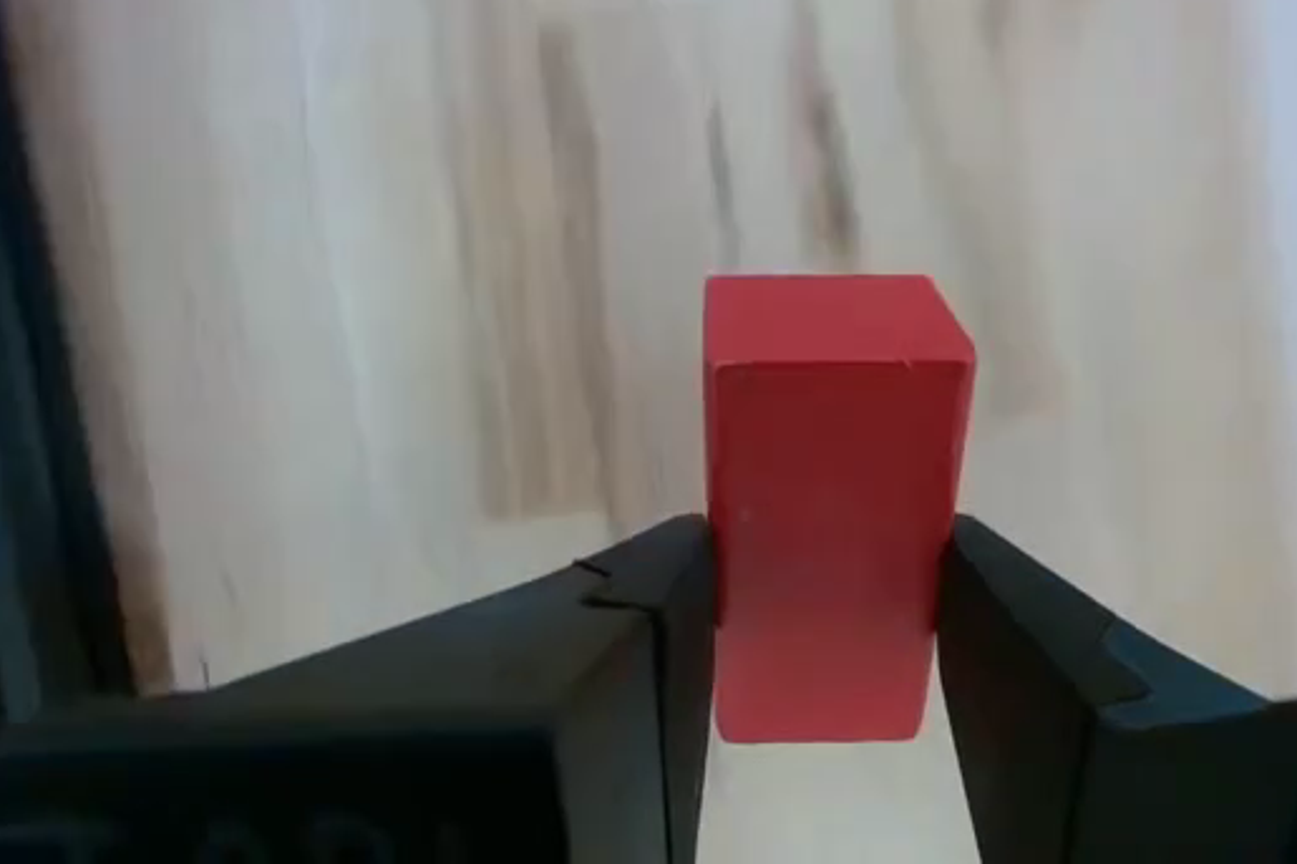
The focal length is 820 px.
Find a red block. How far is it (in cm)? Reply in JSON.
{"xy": [837, 348], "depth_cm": 8.8}
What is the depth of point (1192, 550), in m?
0.15
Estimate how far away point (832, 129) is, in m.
0.15
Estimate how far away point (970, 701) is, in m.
0.09
